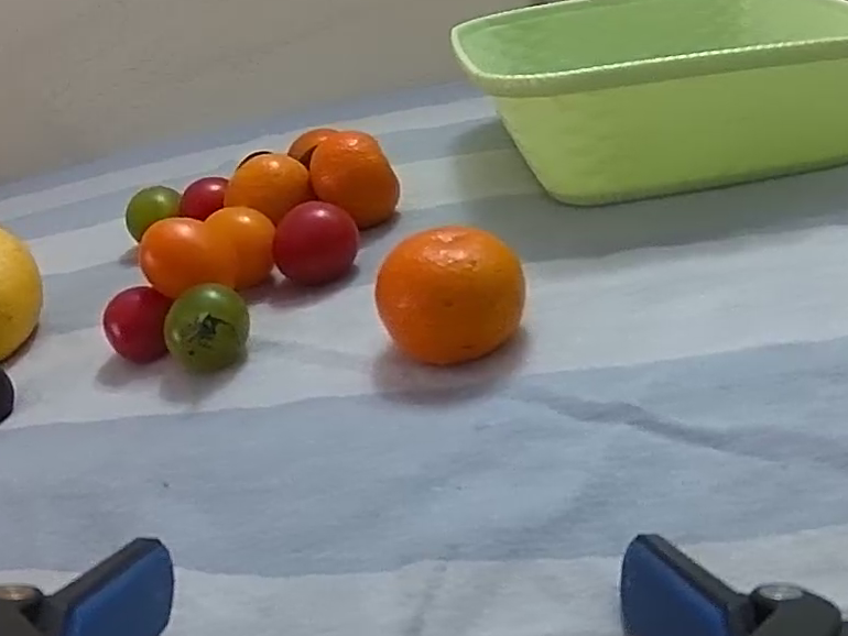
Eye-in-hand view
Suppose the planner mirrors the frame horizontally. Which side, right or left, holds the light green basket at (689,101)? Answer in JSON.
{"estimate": "left"}
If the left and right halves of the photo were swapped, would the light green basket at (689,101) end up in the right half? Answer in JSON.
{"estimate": "no"}
